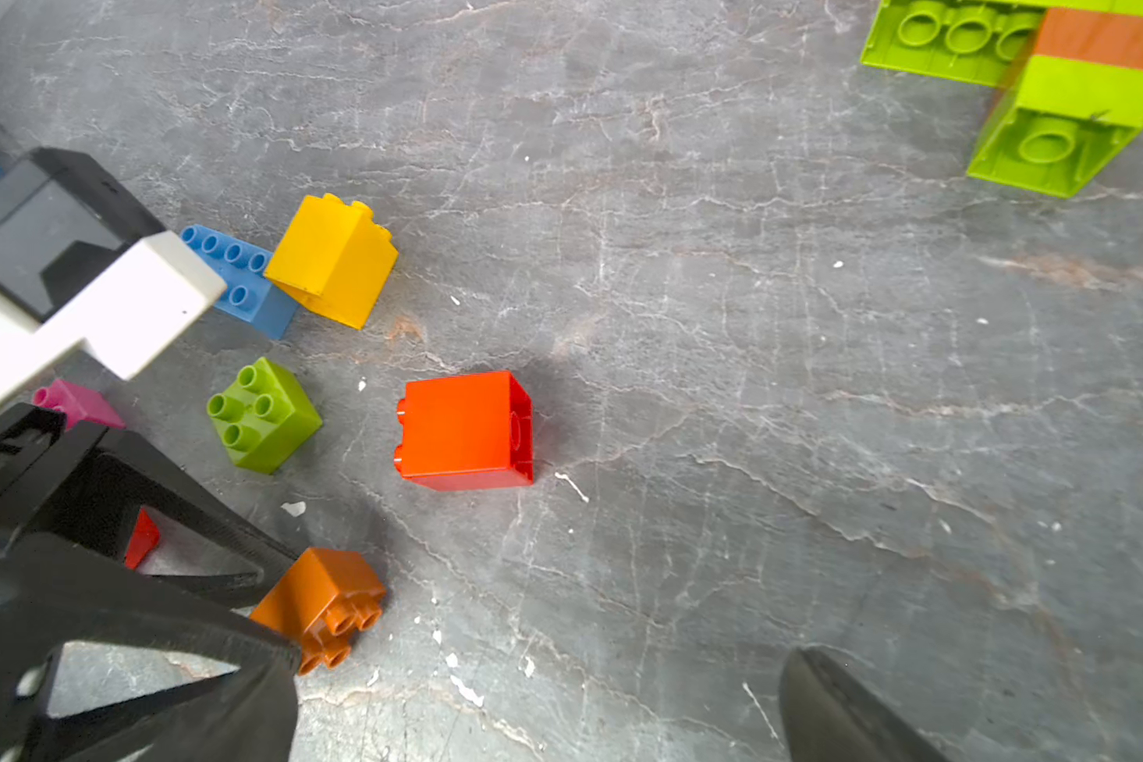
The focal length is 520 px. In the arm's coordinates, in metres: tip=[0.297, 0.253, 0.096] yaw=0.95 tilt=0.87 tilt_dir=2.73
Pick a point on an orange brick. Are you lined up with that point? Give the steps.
Orange brick: pixel (325, 599)
Where the gripper would land if lowered straight down: (602, 648)
Gap right in the image ≈ -0.083 m
Gap up in the image ≈ 0.013 m
Image right, in the arm's axes = (cos(yaw), sin(yaw)) = (cos(0.95), sin(0.95)) = (0.582, 0.813)
Image up, in the arm's axes = (-sin(yaw), cos(yaw)) = (-0.813, 0.582)
Move = gap right × image right + gap up × image up = -0.083 × (0.582, 0.813) + 0.013 × (-0.813, 0.582) = (-0.059, -0.060) m
Goal = tip + move = (0.297, 0.253) + (-0.059, -0.060) = (0.238, 0.193) m
Distance to move = √((-0.059)² + (-0.060)²) = 0.084 m
Lined up (within 0.02 m)? 0.084 ≥ 0.02, so no
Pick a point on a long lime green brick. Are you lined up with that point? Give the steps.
Long lime green brick: pixel (1074, 107)
Where the gripper would land if lowered straight down: (602, 648)
Gap right in the image ≈ 0.155 m
Gap up in the image ≈ 0.144 m
Image right, in the arm's axes = (cos(yaw), sin(yaw)) = (cos(0.95), sin(0.95)) = (0.582, 0.813)
Image up, in the arm's axes = (-sin(yaw), cos(yaw)) = (-0.813, 0.582)
Move = gap right × image right + gap up × image up = 0.155 × (0.582, 0.813) + 0.144 × (-0.813, 0.582) = (-0.027, 0.210) m
Goal = tip + move = (0.297, 0.253) + (-0.027, 0.210) = (0.270, 0.463) m
Distance to move = √((-0.027)² + 0.210²) = 0.212 m
Lined up (within 0.02 m)? 0.212 ≥ 0.02, so no
